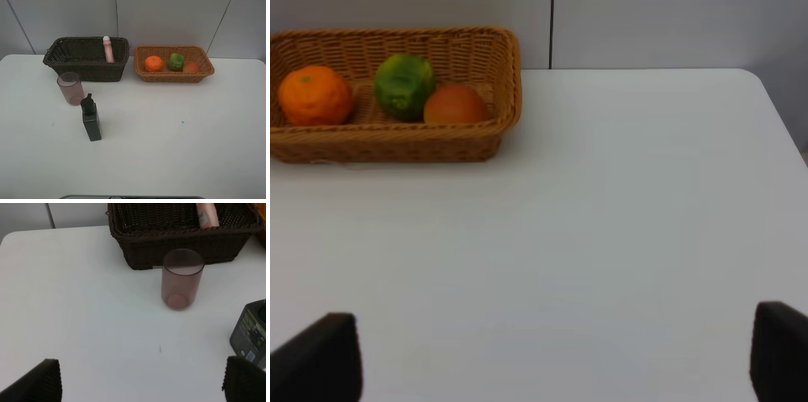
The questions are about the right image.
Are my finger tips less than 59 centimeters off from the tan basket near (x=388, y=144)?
Yes.

